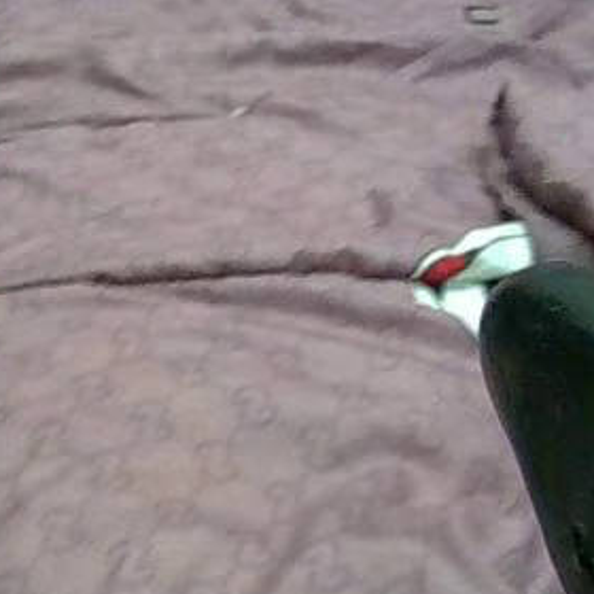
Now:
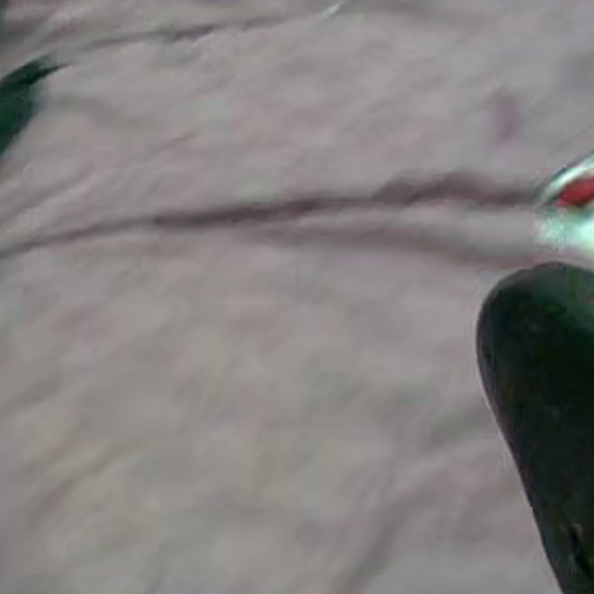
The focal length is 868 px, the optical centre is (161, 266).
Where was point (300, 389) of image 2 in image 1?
[226, 417]
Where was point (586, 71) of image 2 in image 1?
[443, 177]
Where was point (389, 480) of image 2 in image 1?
[303, 488]
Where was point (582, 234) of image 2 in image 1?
[443, 303]
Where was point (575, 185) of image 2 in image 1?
[439, 265]
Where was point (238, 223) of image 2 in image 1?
[166, 283]
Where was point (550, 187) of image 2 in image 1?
[420, 265]
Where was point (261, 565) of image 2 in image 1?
[203, 554]
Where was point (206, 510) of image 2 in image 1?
[154, 512]
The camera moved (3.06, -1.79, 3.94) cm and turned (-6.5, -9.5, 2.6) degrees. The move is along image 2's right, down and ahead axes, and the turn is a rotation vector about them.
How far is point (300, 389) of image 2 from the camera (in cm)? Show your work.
Same point in image 1: (226, 417)
Lens distortion: small
Corrected for the turn = (226, 417) rotated by (6.5, 9.5, -2.6) degrees = (377, 313)
Shift in x = 377 - 300 = 77 px
Pixels from centre = 377 - 161 = 216 px
Depth = (focal length × move right - pixels from centre × move ahead) / shift = (868 × 3.06 - 216 × 3.94) / 77 = (2656.08 - 851.04) / 77 = 1805.04 / 77 = 23.4 cm
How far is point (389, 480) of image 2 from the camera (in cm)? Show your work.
Same point in image 1: (303, 488)
Lens distortion: small
Corrected for the turn = (303, 488) rotated by (6.5, 9.5, -2.6) degrees = (460, 383)
Shift in y = 383 - 480 = -97 px
Pixels from centre = 383 - 266 = 117 px
Depth = (focal length × move down - pixels from centre × move ahead) / shift = (868 × (-1.79) - 117 × 3.94) / (-97) = (-1553.72 - 460.98) / (-97) = -2014.7 / (-97) = 20.8 cm
